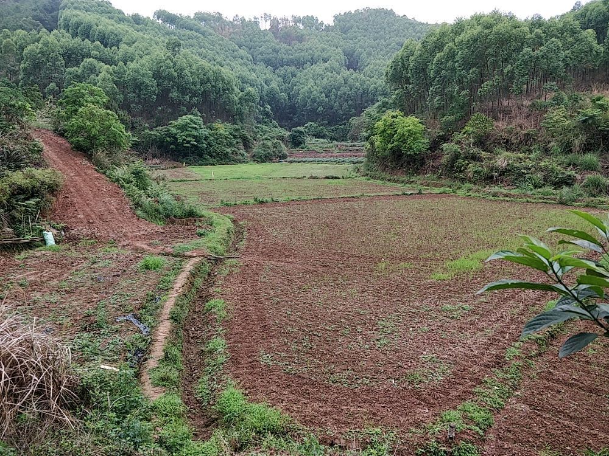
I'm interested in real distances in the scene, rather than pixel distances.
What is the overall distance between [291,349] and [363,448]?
72.0 inches

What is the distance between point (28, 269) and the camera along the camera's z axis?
7219mm

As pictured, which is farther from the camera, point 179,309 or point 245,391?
point 179,309

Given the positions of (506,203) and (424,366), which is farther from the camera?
(506,203)

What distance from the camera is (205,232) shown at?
10.7m

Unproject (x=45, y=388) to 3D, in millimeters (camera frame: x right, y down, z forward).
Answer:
(-2127, 1320, 3076)

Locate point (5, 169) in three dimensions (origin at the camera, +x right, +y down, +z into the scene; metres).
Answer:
(-7.68, -1.51, 9.61)

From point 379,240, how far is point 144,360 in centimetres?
712

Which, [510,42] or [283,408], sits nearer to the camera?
[283,408]

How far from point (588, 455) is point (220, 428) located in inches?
127

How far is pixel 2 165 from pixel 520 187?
1960cm

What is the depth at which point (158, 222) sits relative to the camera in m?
11.8

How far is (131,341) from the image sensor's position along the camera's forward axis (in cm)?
487

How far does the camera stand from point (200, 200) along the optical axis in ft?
57.5

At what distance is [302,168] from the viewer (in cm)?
3475

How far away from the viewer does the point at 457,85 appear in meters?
24.4

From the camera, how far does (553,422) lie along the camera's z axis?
3539mm

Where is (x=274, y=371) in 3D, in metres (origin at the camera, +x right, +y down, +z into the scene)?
(-0.35, 1.72, 4.49)

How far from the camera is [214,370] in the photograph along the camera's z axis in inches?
179

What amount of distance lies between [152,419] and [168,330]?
1.87 metres

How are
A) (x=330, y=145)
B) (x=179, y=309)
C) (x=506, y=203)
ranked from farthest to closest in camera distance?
(x=330, y=145) → (x=506, y=203) → (x=179, y=309)

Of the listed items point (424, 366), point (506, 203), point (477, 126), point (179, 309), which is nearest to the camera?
point (424, 366)

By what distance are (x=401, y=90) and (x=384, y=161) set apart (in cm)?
850
